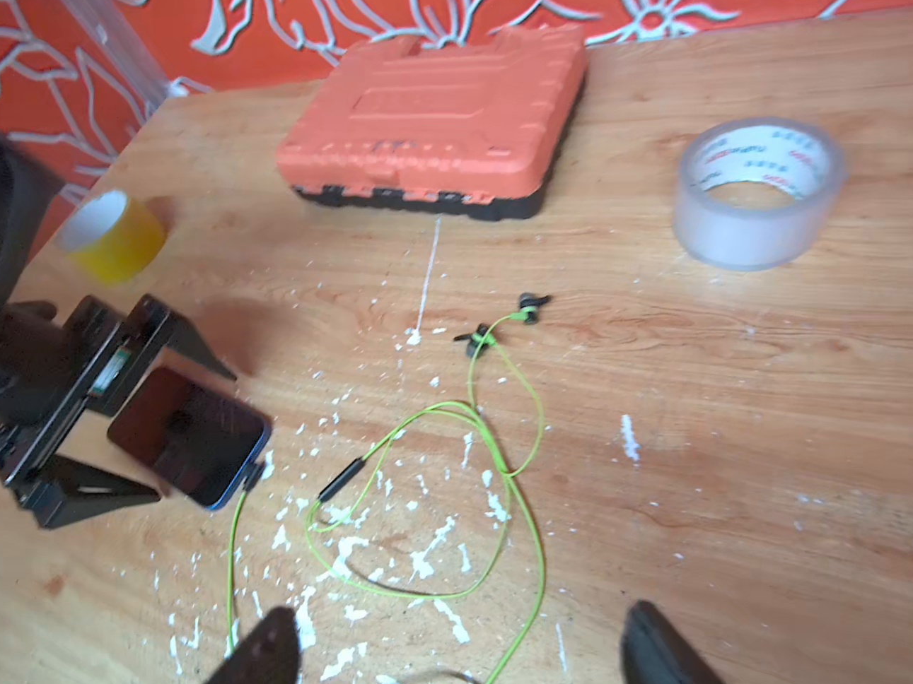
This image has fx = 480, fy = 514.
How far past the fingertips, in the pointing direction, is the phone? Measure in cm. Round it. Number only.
26

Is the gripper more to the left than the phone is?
no

